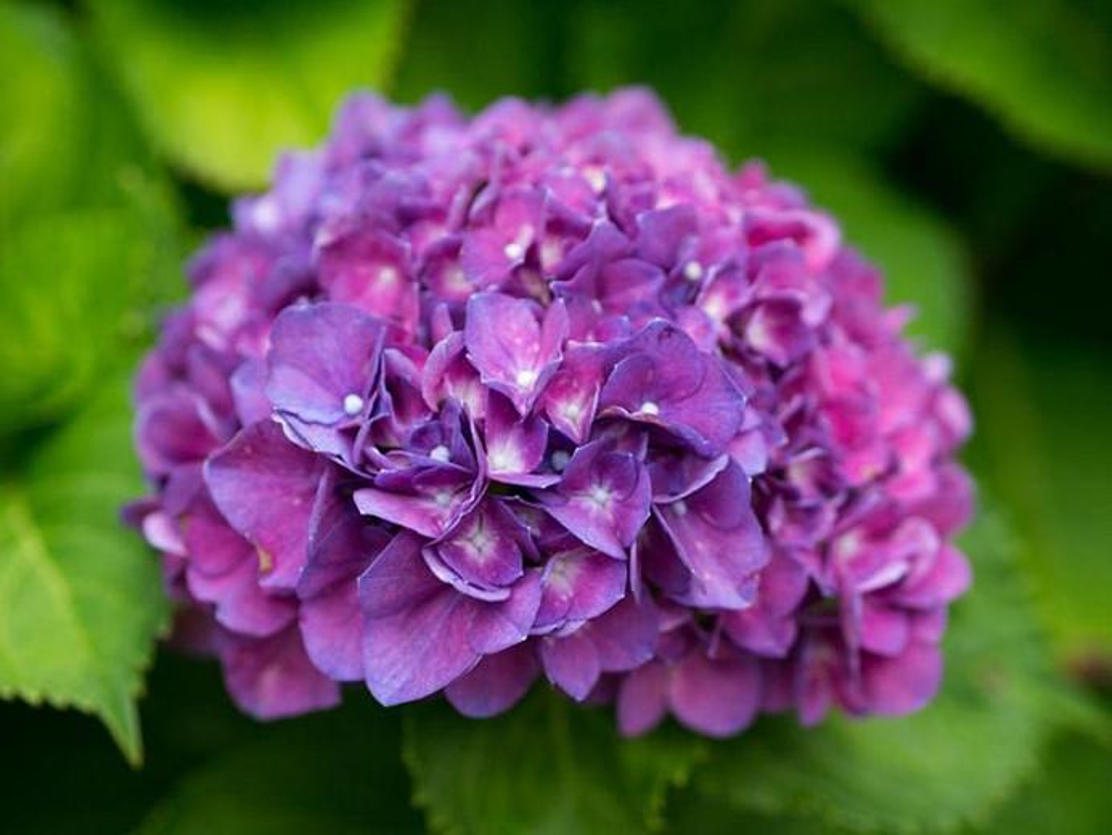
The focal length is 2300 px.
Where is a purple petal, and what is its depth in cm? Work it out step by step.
Pixel: (431, 625)
Edges: (363, 630), (535, 612)
Size in pixels = √((535 − 363)² + (630 − 612)²) = 173 px
Actual size ≈ 2.9 cm
Distance = focal length × actual size / size in pixels = 2300 × 2.9 / 173 = 38.6 cm
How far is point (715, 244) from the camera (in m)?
0.426
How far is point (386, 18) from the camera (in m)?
0.594
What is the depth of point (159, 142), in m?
0.574
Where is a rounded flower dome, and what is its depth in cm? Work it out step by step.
Pixel: (547, 431)
Edges: (148, 366), (964, 501)
Size in pixels = √((964 − 148)² + (501 − 366)²) = 827 px
Actual size ≈ 15.0 cm
Distance = focal length × actual size / size in pixels = 2300 × 15.0 / 827 = 41.7 cm
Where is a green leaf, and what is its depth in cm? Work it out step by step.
Pixel: (916, 745)
Edges: (749, 810), (1042, 649)
Size in pixels = √((1042 − 749)² + (810 − 649)²) = 334 px
Actual size ≈ 7.1 cm
Distance = focal length × actual size / size in pixels = 2300 × 7.1 / 334 = 48.9 cm
